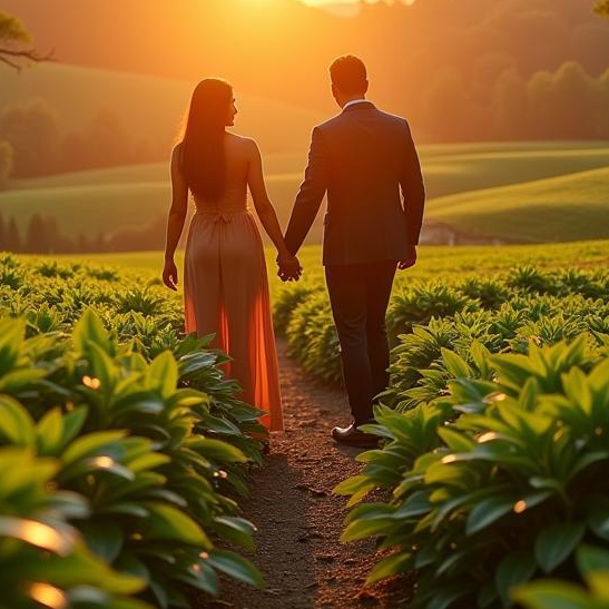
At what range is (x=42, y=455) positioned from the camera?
10.1ft

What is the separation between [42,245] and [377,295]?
6320 centimetres

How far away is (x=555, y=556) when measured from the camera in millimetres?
3371

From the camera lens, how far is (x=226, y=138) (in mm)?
7204

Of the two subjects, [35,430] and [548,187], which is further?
[548,187]

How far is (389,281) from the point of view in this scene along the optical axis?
7.40 m

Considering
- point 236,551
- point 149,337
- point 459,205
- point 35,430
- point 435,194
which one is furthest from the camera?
point 435,194

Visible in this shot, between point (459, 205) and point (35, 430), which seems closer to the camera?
point (35, 430)

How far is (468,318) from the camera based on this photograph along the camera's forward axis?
8212 millimetres

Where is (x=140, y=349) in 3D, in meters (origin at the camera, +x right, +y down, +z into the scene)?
(-0.94, 0.25, 5.94)

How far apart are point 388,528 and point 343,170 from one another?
323cm

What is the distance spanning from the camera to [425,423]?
15.8ft

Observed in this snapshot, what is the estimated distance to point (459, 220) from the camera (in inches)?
1805

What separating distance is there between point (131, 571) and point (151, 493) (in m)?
0.25

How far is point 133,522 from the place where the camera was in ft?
11.2

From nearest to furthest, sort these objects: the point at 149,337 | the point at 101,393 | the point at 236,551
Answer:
the point at 101,393, the point at 236,551, the point at 149,337

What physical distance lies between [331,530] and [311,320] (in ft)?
19.8

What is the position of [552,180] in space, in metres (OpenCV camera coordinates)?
(13.12, -6.54, 55.14)

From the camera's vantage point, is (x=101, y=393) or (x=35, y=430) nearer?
(x=35, y=430)

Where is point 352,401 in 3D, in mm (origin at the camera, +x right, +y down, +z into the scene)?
(349, 708, 7619)

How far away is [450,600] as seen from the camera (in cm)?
382

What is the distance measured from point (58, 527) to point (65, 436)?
3.06ft

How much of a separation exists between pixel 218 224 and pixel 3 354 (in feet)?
11.8
